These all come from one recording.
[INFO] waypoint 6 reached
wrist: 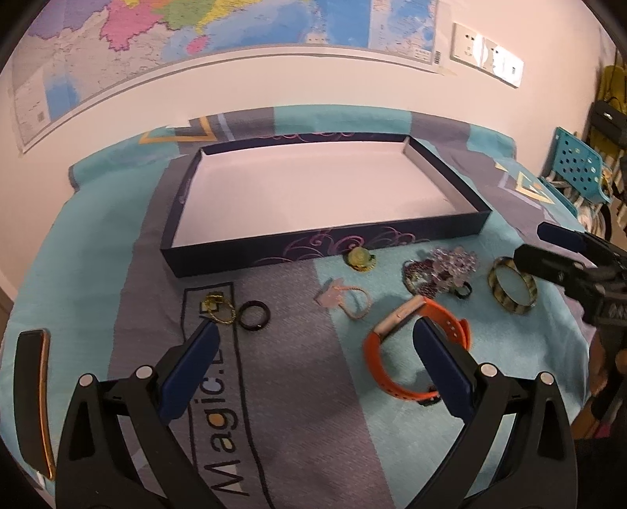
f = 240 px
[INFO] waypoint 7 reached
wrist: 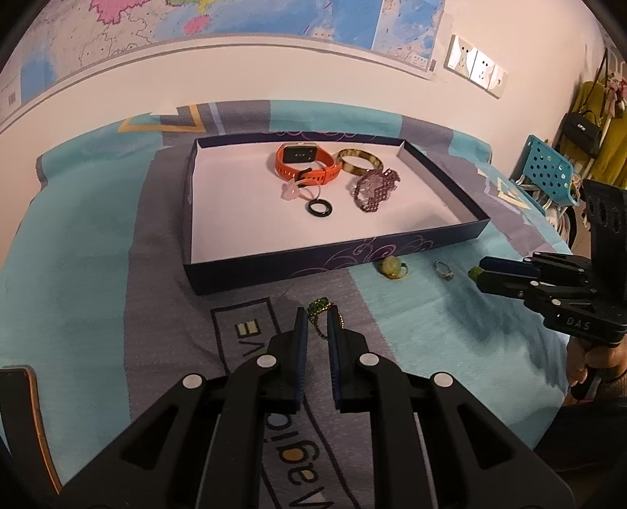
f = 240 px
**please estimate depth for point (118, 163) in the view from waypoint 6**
Point (118, 163) in the view from waypoint 6 appears at a camera distance of 12.0in.

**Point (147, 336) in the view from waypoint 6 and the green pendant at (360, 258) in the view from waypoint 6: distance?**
Measured in 3D, the distance from point (147, 336) in the view from waypoint 6 to the green pendant at (360, 258) in the view from waypoint 6 is 6.6in.

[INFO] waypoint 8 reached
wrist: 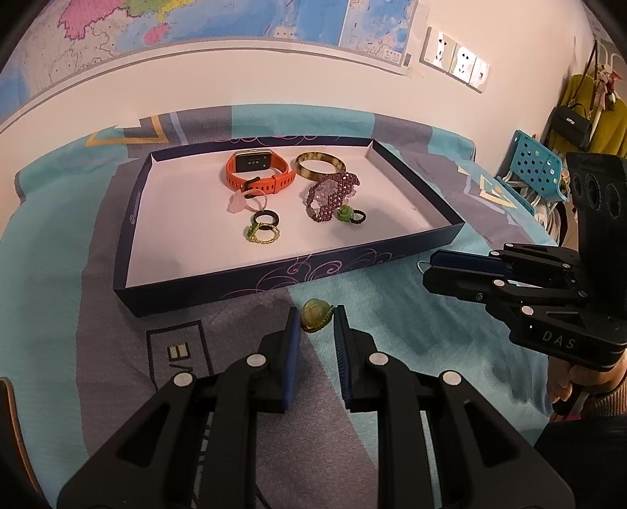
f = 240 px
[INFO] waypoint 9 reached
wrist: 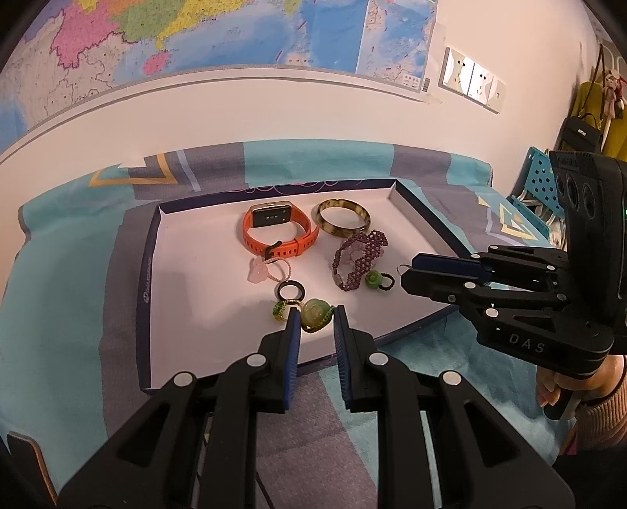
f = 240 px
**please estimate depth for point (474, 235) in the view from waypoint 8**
Seen from the camera, point (474, 235) in the view from waypoint 8 lies at a depth of 10.0in.

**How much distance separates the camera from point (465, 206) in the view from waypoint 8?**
Relative to the camera, point (465, 206) in the view from waypoint 8 sits at a depth of 11.7in.

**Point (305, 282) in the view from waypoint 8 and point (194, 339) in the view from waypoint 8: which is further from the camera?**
Of point (305, 282) in the view from waypoint 8 and point (194, 339) in the view from waypoint 8, the one farther from the camera is point (305, 282) in the view from waypoint 8.

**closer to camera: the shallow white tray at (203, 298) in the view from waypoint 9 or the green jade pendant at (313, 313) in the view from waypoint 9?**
Looking at the shallow white tray at (203, 298) in the view from waypoint 9 and the green jade pendant at (313, 313) in the view from waypoint 9, the camera sits closer to the green jade pendant.

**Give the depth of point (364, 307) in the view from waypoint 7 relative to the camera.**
Measured from the camera, point (364, 307) in the view from waypoint 7 is 6.3in away.

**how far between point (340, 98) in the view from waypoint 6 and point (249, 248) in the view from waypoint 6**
The distance of point (340, 98) in the view from waypoint 6 from point (249, 248) in the view from waypoint 6 is about 13.3in.

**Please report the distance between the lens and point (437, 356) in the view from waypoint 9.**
From where the picture was taken, point (437, 356) in the view from waypoint 9 is about 6.5in away.

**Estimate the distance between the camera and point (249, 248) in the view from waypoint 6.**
The photo places point (249, 248) in the view from waypoint 6 at a depth of 6.4in.

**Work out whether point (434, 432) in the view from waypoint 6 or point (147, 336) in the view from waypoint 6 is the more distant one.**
From the camera's viewpoint, the farther of point (434, 432) in the view from waypoint 6 and point (147, 336) in the view from waypoint 6 is point (147, 336) in the view from waypoint 6.

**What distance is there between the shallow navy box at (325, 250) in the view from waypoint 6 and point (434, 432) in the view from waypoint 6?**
The vector from the shallow navy box at (325, 250) in the view from waypoint 6 to point (434, 432) in the view from waypoint 6 has a length of 5.8in.

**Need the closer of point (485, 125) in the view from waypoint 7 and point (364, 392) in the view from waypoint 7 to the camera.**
Looking at point (485, 125) in the view from waypoint 7 and point (364, 392) in the view from waypoint 7, what sits nearer the lens is point (364, 392) in the view from waypoint 7.

